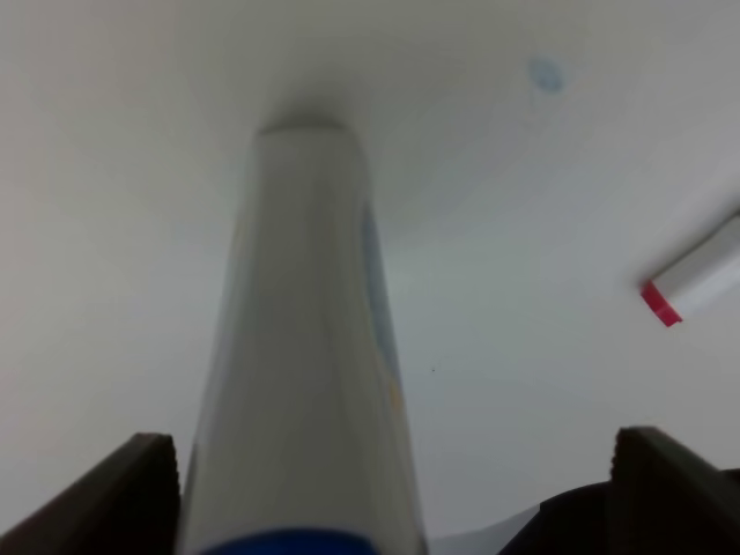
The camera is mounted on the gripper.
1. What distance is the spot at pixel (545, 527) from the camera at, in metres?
0.287 metres.
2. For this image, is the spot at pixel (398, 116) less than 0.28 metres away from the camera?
Yes.
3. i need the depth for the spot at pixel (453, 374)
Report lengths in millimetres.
241 millimetres.
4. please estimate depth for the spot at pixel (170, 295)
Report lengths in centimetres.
21.5 centimetres.
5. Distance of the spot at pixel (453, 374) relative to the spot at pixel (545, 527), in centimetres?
9.2 centimetres.
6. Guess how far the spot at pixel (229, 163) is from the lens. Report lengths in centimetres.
19.4 centimetres.
